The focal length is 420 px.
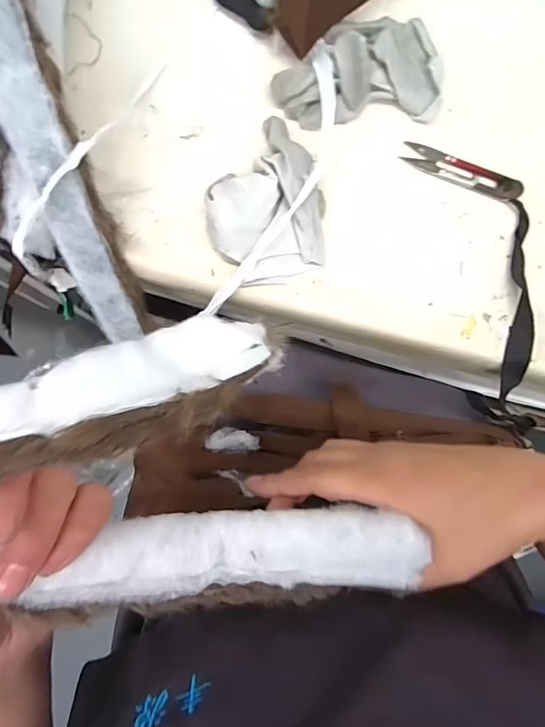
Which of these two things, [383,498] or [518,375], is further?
[518,375]

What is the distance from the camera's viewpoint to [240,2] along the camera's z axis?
325 mm

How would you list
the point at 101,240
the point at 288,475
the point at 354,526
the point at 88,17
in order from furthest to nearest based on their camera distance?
the point at 88,17 → the point at 101,240 → the point at 288,475 → the point at 354,526

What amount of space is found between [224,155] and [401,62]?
0.159 metres

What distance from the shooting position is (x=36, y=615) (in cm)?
17.4

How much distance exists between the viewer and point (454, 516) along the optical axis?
0.207m

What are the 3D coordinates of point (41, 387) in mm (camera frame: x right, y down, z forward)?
(-76, 8, 139)

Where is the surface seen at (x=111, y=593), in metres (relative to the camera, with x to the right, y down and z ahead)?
(-0.071, 0.102, 0.186)

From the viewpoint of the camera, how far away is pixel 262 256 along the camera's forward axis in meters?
0.307

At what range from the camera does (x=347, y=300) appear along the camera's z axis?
32.4 centimetres

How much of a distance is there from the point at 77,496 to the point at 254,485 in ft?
0.325

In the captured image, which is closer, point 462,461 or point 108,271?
point 462,461

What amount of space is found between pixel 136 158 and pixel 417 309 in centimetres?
24.6

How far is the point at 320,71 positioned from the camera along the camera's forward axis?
322mm

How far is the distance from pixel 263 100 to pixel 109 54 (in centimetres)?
12.6

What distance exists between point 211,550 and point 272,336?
0.359 feet

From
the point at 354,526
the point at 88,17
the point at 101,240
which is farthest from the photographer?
the point at 88,17

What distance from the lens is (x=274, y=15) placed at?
0.313 m

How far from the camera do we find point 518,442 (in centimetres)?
43.3

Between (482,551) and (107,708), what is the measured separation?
20.5 cm

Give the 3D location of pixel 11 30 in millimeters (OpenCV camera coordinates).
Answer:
(-145, -186, 234)

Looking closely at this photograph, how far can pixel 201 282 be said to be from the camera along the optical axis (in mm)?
317

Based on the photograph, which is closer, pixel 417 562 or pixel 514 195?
pixel 417 562
